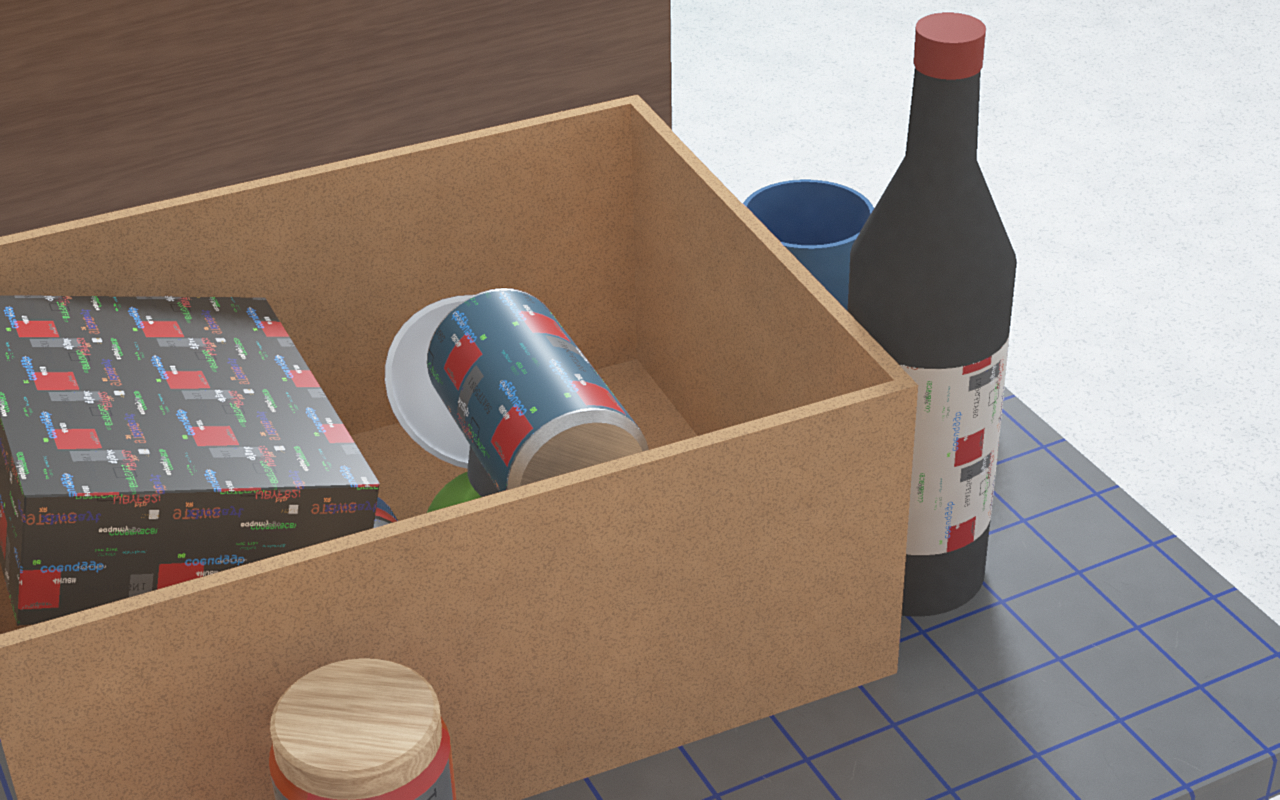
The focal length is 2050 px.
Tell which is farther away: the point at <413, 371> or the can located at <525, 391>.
The point at <413, 371>
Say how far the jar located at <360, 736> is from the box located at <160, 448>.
17.7 centimetres
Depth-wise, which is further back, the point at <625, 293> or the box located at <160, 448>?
The point at <625, 293>
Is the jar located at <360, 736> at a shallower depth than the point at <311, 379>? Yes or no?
Yes
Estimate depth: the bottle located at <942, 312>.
90.9 centimetres
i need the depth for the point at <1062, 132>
291.7 centimetres
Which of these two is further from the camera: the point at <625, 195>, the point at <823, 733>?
The point at <625, 195>
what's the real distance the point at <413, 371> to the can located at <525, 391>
14.8 centimetres
